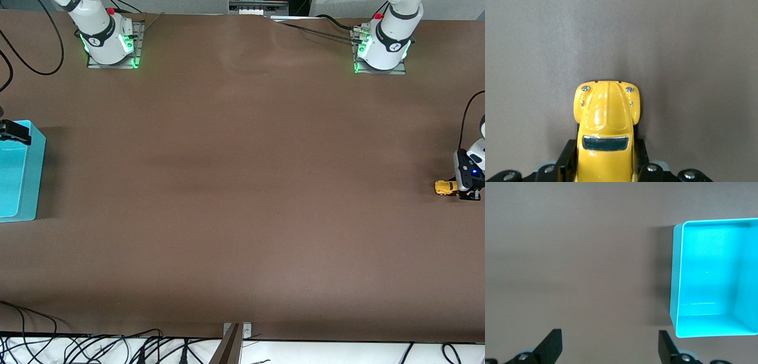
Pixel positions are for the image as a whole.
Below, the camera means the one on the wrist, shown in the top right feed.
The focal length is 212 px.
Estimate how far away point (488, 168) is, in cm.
15.8
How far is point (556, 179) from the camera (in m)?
0.10
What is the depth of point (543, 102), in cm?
15.6
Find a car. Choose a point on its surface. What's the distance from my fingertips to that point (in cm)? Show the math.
Where the fingertips would meet: at (605, 150), depth ≈ 16.4 cm
Car: at (606, 139), depth ≈ 12.6 cm
Forward = object depth - fingertip depth = 12.6 - 16.4 = -3.8 cm
Right of the fingertips ≈ 0.3 cm
Down from the fingertips ≈ -2.1 cm
Total distance = sqrt(forward^2 + right^2 + down^2) = sqrt((-3.8)^2 + 0.3^2 + (-2.1)^2) = 4.4 cm
